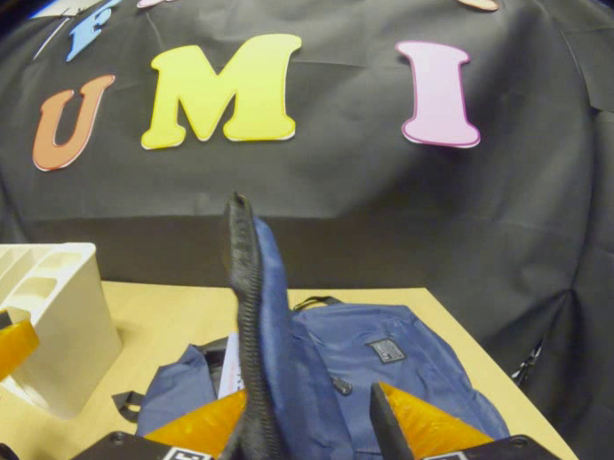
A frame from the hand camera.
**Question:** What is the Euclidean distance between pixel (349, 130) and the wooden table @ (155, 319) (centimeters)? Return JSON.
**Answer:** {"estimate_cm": 55.6}

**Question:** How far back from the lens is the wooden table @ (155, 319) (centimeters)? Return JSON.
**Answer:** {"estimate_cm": 48.0}

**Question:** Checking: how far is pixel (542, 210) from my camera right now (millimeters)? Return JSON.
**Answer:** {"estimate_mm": 536}

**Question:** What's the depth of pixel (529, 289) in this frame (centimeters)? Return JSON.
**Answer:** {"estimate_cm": 58.0}

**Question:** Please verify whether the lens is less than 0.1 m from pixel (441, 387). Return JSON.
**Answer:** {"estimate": false}

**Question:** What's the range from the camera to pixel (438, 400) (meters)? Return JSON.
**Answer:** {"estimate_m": 0.225}

